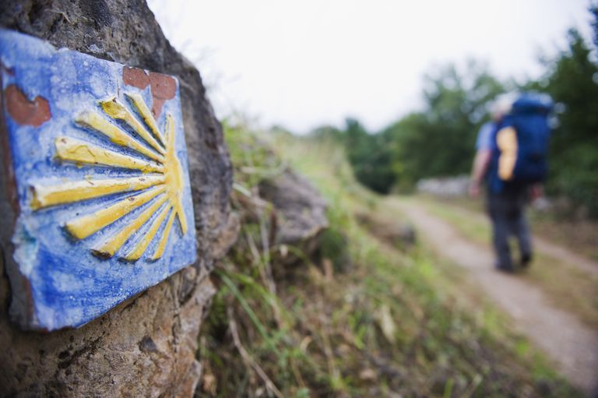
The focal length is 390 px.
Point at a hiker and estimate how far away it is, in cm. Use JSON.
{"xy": [511, 170], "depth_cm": 334.9}
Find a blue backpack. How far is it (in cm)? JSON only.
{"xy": [526, 141], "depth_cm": 330.6}
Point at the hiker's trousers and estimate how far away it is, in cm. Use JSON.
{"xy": [509, 223], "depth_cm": 373.3}
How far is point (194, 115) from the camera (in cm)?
147.3
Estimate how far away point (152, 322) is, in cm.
130.0
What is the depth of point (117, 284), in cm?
114.4
